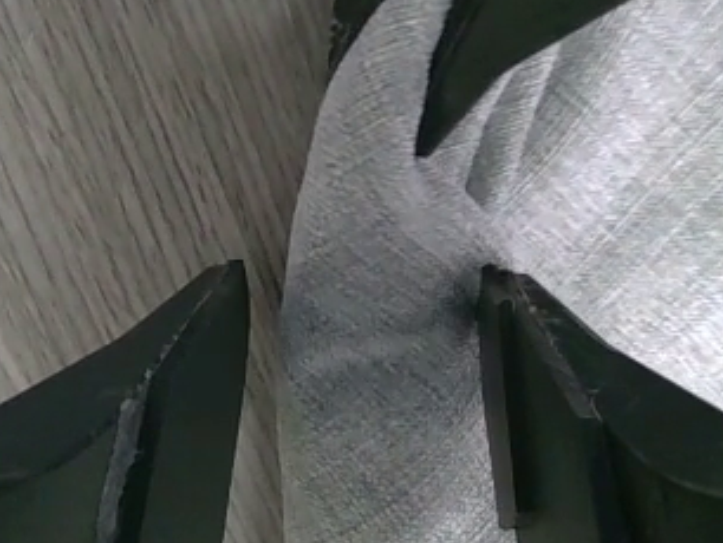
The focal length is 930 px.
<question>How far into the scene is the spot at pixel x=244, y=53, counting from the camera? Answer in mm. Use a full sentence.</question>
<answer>The z-distance from the camera to the spot at pixel x=244, y=53 is 153 millimeters.</answer>
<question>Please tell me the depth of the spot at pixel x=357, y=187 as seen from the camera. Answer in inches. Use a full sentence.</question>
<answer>In camera coordinates, the spot at pixel x=357, y=187 has a depth of 5.7 inches.</answer>
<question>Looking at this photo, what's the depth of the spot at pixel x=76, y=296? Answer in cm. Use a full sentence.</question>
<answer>The spot at pixel x=76, y=296 is at a depth of 15.5 centimeters.</answer>
